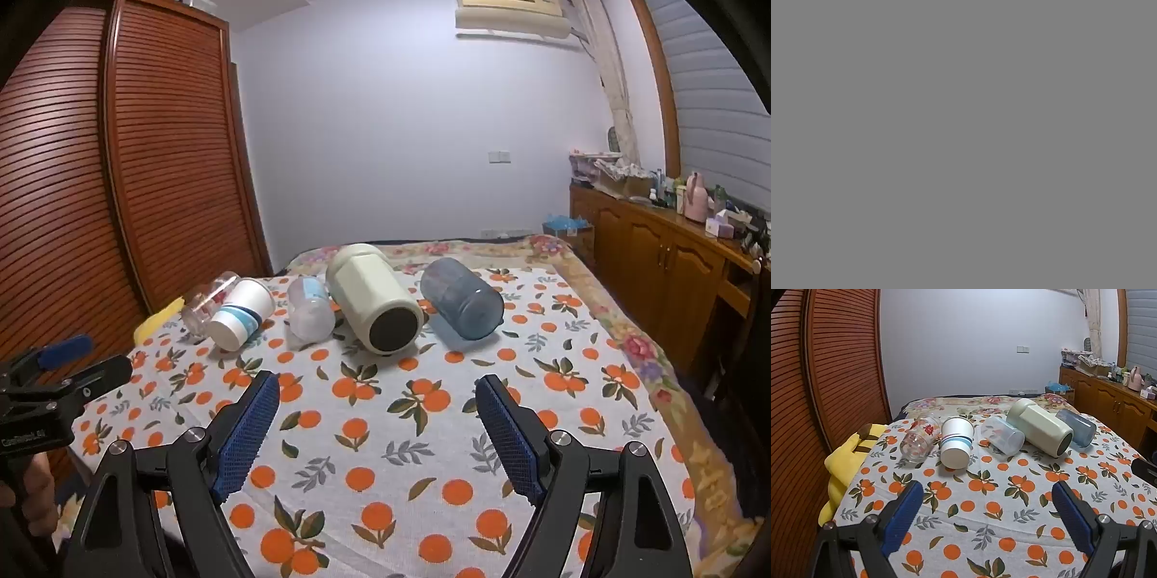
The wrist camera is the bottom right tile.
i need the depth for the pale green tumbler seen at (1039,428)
33.0 cm
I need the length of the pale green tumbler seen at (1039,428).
14.7 cm
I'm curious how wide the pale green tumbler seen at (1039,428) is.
7.6 cm
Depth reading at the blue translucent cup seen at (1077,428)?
36.6 cm
